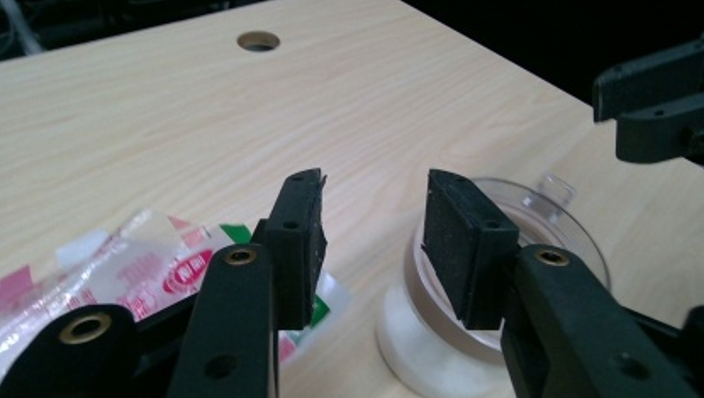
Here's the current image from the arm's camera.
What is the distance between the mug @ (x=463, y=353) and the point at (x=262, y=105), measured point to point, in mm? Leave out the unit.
287
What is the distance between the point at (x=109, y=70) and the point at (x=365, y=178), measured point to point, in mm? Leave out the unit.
279
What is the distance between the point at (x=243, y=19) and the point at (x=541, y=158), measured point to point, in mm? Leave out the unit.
383
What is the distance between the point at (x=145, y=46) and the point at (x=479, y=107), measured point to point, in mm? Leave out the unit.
368
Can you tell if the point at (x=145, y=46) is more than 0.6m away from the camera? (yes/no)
No.
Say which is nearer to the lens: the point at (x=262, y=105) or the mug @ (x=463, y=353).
mug @ (x=463, y=353)
